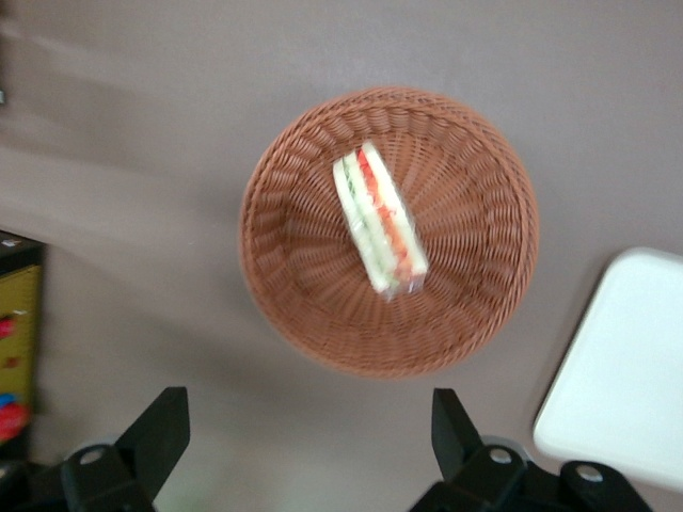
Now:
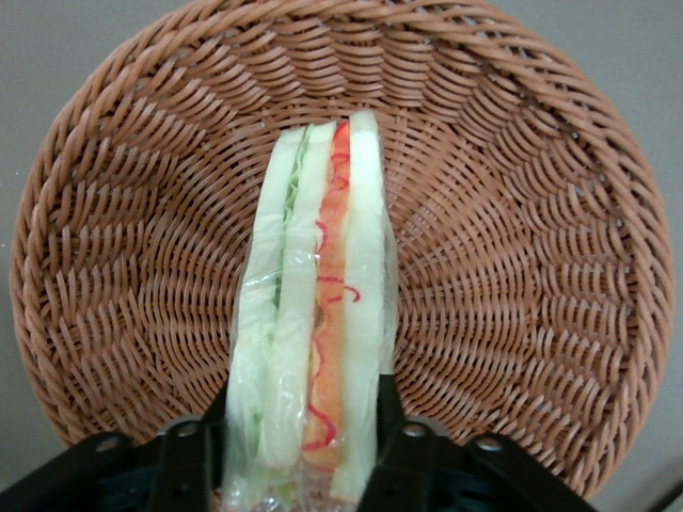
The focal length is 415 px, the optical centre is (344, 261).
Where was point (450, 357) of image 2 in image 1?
[447, 242]
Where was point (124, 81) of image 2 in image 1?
[269, 168]
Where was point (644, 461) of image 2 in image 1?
[575, 267]
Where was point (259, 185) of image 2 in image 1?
[330, 190]
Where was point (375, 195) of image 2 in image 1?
[385, 176]
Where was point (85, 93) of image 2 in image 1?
[254, 177]
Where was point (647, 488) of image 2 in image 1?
[582, 281]
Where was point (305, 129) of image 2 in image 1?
[342, 159]
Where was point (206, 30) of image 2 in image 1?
[294, 136]
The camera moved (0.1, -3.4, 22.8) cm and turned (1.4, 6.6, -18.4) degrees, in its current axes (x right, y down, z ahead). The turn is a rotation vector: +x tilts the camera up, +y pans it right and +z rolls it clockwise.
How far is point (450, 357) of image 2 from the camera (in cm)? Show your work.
Match in image 1: (447, 242)
Lens distortion: small
Corrected for the turn = (447, 242) rotated by (-1.4, -6.6, 18.4) degrees = (397, 278)
Shift in y = 278 - 357 = -79 px
Pixels from centre = 278 - 261 = 17 px
Depth = (focal length * move down - pixels from centre * move ahead) / shift = (415 * (-3.4) - 17 * 22.8) / (-79) = (-1411 - 387.6) / (-79) = -1798.6 / (-79) = 22.8 cm
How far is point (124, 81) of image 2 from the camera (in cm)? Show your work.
Match in image 1: (269, 168)
Lens distortion: small
Corrected for the turn = (269, 168) rotated by (-1.4, -6.6, 18.4) degrees = (252, 149)
Shift in x = 252 - 124 = 128 px
Pixels from centre = 252 - 344 = -92 px
Depth = (focal length * move right - pixels from centre * move ahead) / shift = (415 * 0.1 - (-92) * 22.8) / 128 = (41.5 - (-2097.6)) / 128 = 2139.1 / 128 = 16.7 cm
